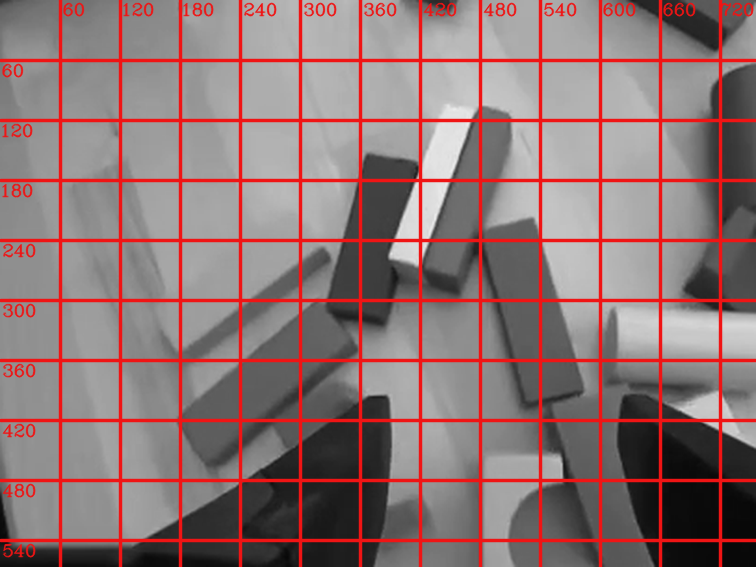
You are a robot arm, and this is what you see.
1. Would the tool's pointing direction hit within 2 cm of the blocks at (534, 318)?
No.
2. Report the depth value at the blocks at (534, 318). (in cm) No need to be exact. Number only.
24
